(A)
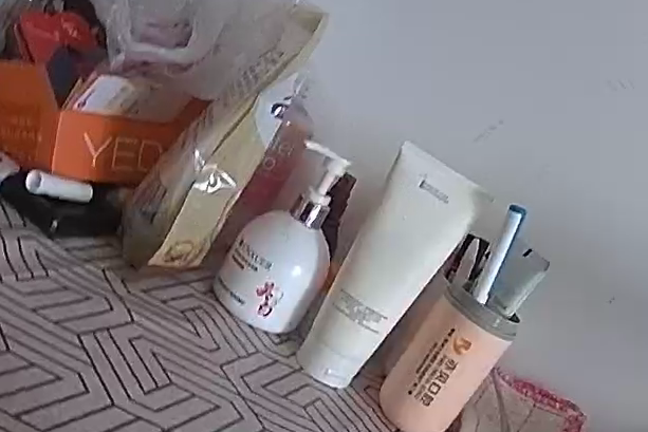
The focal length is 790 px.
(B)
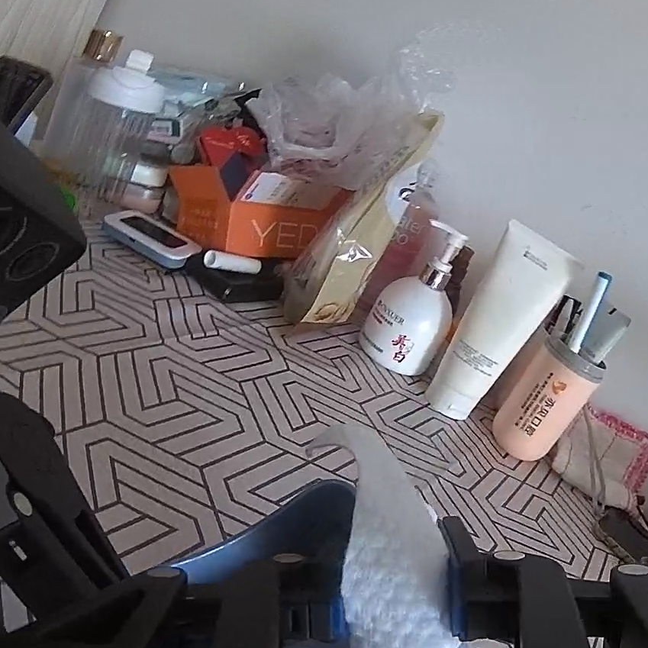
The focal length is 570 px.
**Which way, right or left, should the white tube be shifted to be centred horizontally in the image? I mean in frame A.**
Left

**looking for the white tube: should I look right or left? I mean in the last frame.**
Right

